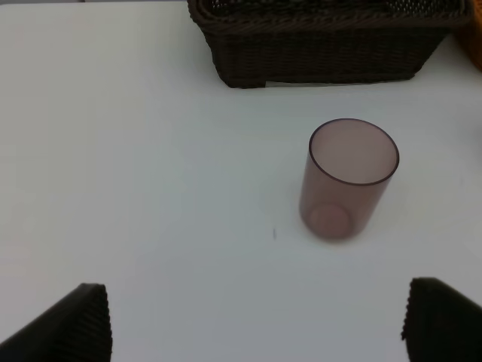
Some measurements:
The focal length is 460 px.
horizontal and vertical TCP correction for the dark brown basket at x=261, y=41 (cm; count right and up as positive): 1.6, 2.6
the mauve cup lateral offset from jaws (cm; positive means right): 9.1
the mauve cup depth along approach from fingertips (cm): 26.7
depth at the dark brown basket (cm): 46.7
